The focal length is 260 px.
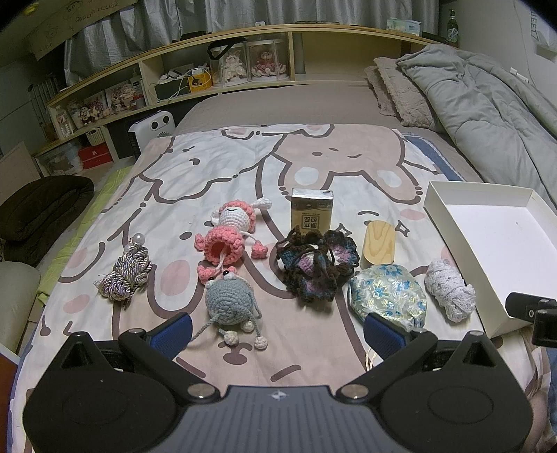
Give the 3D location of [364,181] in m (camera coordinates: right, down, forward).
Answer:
(0.165, -0.140, 0.467)

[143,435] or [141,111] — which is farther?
[141,111]

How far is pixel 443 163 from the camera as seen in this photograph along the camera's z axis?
0.512 m

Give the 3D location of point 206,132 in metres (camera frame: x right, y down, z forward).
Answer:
(-0.202, -0.342, 0.653)

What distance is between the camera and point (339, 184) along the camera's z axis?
1.526 feet

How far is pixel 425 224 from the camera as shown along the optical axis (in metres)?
0.381

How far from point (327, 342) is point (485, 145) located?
25.99 inches

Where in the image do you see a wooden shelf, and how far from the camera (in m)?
(232, 34), 0.807 m

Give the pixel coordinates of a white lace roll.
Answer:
(449, 289)

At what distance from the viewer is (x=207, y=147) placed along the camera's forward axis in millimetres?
598

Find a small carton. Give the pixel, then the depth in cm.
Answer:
[311, 213], 33.6 cm

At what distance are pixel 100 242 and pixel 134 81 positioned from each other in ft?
3.949

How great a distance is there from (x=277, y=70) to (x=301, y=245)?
1.102 meters

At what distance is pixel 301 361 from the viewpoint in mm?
246

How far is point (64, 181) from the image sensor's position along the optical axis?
2.735 ft

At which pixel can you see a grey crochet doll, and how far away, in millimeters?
(230, 303), 250 millimeters

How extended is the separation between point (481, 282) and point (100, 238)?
0.589 m

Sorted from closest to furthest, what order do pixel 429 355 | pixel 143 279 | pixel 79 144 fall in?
pixel 429 355 < pixel 143 279 < pixel 79 144

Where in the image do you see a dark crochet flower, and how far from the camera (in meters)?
(315, 267), 0.279 meters

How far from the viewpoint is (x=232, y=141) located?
0.611 m

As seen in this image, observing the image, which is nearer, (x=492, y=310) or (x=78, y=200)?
(x=492, y=310)

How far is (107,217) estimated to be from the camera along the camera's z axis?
1.378ft

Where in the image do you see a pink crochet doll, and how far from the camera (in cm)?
(230, 232), 31.8 cm
